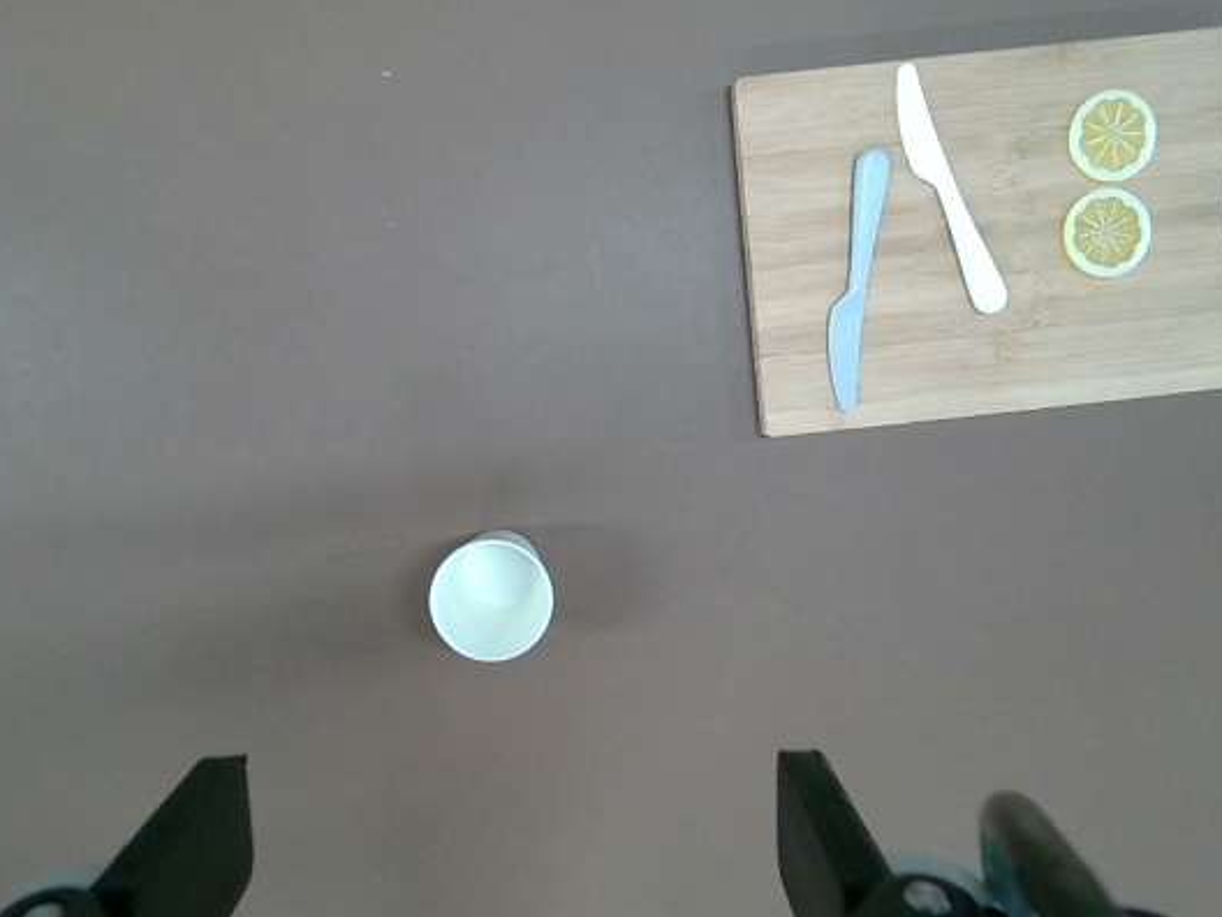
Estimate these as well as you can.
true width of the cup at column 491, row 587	0.082 m.
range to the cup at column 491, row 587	0.618 m.
